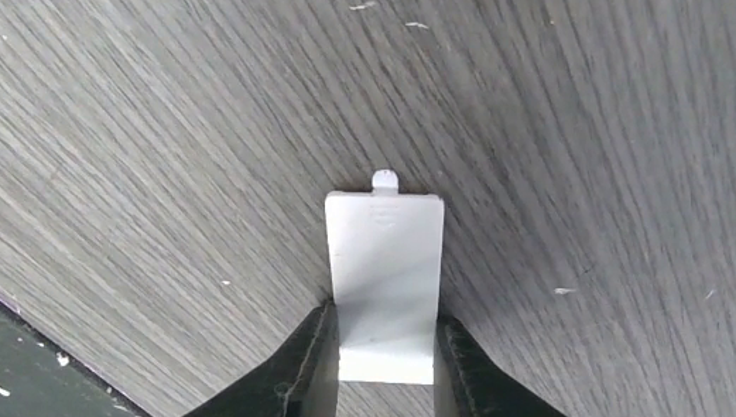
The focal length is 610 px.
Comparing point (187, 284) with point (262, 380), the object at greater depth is point (187, 284).
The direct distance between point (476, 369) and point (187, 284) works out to 3 in.
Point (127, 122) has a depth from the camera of 5 in.
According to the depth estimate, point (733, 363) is 6 in from the camera.
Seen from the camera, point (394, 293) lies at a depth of 5 in.
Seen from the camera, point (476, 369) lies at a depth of 4 in.
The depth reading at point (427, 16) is 4 in.
